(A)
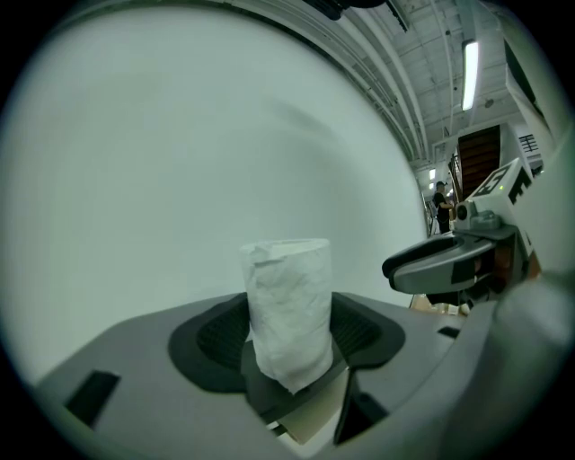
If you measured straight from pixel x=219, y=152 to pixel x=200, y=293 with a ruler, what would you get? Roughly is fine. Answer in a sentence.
The direct distance between pixel x=219, y=152 and pixel x=200, y=293 works out to 15 cm.
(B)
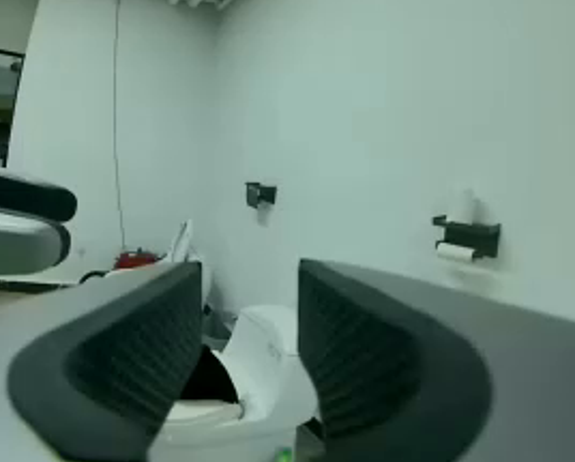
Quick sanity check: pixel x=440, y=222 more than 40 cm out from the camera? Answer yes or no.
yes
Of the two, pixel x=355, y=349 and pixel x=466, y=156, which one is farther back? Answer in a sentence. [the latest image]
Comparing how far pixel x=355, y=349 and pixel x=466, y=156 are from the camera, the farther is pixel x=466, y=156.
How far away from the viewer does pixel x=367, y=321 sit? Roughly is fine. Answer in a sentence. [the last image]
Pixel x=367, y=321 appears at a camera distance of 9 cm.
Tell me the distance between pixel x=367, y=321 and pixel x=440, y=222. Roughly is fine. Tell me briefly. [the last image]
Straight-line distance, pixel x=367, y=321 to pixel x=440, y=222: 90 cm.
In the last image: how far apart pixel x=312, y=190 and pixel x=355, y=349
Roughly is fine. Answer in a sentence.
Pixel x=312, y=190 and pixel x=355, y=349 sit about 140 cm from each other.
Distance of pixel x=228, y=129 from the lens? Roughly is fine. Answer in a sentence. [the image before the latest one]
Pixel x=228, y=129 lies at roughly 15 cm from the camera.
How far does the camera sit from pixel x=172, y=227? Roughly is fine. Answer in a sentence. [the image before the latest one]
Pixel x=172, y=227 has a depth from the camera of 10 cm.
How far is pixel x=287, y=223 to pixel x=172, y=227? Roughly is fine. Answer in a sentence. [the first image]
A straight line from pixel x=287, y=223 to pixel x=172, y=227 would be 13 cm long.
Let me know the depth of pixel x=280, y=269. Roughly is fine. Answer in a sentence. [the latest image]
Measured from the camera, pixel x=280, y=269 is 172 cm away.
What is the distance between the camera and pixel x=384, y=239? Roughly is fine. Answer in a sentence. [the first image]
Pixel x=384, y=239 appears at a camera distance of 38 cm.
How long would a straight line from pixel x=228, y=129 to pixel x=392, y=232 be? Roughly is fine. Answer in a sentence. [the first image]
Measured in 3D, the distance from pixel x=228, y=129 to pixel x=392, y=232 is 58 cm.
